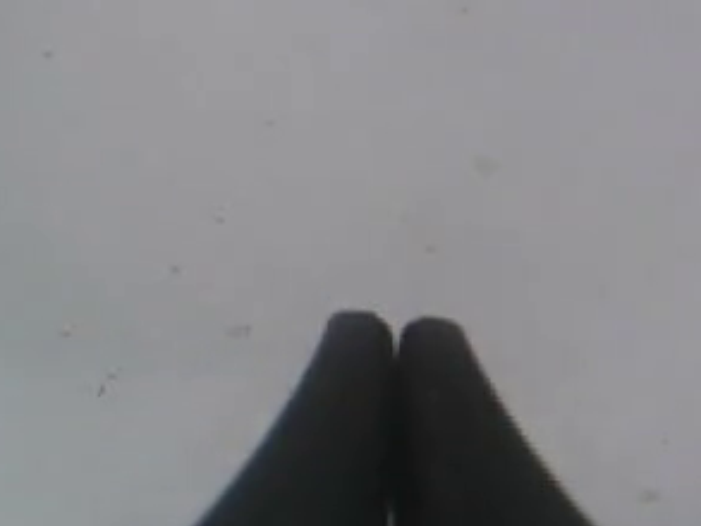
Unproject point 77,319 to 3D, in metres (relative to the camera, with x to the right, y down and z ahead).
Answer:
(-0.066, 0.013, 0.292)

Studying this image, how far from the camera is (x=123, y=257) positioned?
294 mm

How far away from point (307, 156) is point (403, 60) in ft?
0.113

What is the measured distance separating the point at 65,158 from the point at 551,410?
135 mm

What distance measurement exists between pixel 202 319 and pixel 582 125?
0.104 metres

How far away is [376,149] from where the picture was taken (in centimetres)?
29.1

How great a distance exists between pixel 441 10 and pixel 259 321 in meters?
0.090

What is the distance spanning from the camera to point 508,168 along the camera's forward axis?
28.6 cm

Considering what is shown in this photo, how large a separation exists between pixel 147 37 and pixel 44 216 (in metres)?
0.052

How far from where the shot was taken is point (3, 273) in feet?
0.973

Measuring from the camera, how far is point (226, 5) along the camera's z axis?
303mm

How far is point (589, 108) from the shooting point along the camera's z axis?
0.939ft

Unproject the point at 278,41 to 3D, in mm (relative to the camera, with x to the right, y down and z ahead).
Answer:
(-18, -57, 299)

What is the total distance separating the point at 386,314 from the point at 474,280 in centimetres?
2.3

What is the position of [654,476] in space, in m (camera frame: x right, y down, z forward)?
(0.068, 0.048, 0.269)

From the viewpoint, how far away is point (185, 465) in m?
0.283

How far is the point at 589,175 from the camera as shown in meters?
0.283

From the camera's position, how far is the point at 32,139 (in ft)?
0.991
